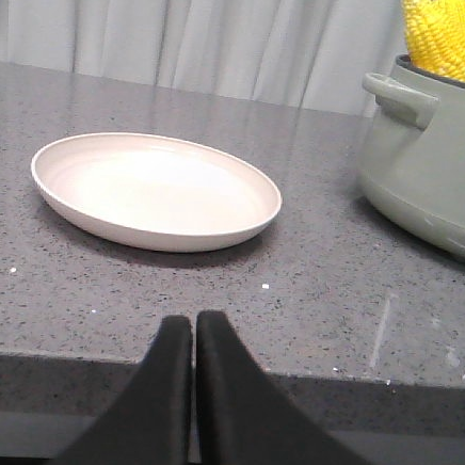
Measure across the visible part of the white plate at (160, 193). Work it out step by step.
Real span: about 18.4 cm
Edge pixels: (31, 172), (277, 213)
Span in the image = sqrt((277 - 31)^2 + (213 - 172)^2) = 249 px
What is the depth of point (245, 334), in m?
0.300
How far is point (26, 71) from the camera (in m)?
0.773
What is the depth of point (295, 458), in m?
0.065
